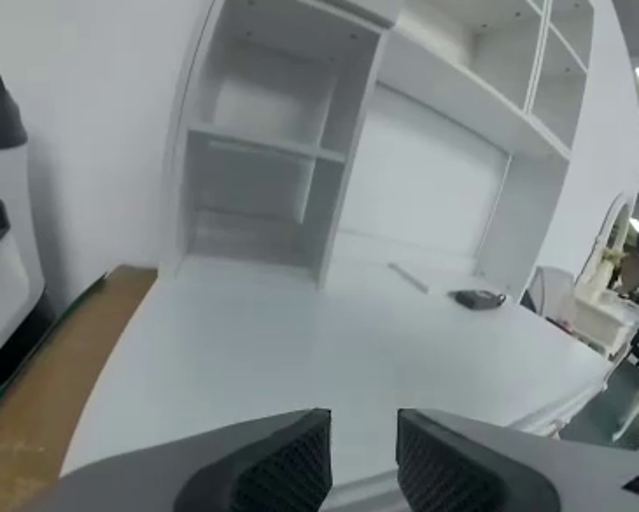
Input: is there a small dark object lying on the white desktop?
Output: yes, there is
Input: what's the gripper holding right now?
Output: nothing, it's empty
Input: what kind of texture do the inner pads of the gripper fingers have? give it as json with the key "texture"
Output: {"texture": "crosshatched"}
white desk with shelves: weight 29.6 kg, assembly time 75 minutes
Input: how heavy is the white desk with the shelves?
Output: 29.6 kg
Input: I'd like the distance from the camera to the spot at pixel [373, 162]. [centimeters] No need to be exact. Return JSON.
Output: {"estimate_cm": 71}
